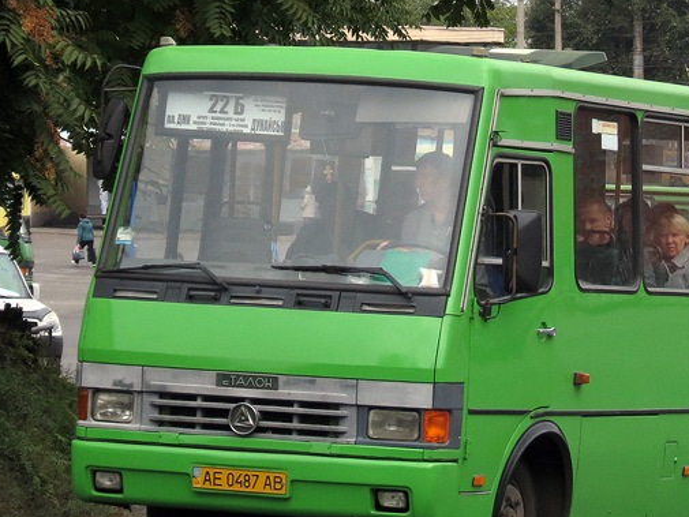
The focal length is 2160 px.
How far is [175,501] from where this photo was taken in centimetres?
1069

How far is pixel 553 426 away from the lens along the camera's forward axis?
37.2 feet

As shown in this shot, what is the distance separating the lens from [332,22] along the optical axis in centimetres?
1586

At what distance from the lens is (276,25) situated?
1546cm

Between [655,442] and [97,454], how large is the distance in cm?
348

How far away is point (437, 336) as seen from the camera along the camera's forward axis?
10.4 m

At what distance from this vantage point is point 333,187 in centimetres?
1073

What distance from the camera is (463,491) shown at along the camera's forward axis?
34.4 ft

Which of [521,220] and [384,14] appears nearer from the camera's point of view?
[521,220]

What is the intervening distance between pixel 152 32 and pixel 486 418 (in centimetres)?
566

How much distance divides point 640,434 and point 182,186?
3.19m

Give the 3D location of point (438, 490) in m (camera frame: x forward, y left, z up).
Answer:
(10.32, -0.45, -1.10)

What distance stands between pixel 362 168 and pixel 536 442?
5.93ft

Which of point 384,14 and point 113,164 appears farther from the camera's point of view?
point 384,14

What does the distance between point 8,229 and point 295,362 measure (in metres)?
5.34

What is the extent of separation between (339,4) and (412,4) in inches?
164

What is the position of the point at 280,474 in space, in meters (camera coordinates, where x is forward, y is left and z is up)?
(10.42, 0.31, -1.03)

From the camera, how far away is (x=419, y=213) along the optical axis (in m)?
10.6

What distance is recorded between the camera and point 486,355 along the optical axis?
10.7 meters

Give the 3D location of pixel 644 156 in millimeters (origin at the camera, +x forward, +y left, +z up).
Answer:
(12438, -1733, 590)

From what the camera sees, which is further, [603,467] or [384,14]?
[384,14]
